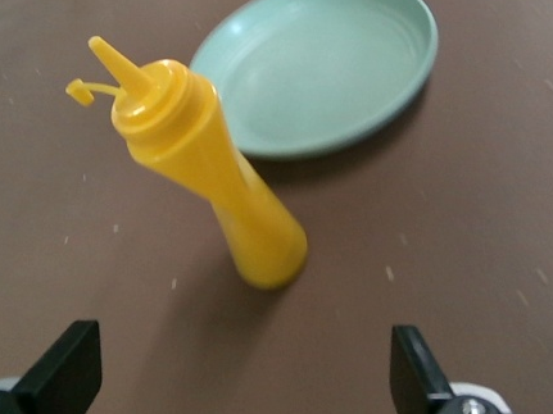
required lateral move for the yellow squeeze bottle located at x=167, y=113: left
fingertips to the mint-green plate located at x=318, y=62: 27.7 centimetres
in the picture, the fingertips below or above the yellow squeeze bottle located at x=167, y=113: below
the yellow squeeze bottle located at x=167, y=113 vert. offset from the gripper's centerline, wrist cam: 7.2 centimetres up
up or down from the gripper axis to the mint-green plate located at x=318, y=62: up
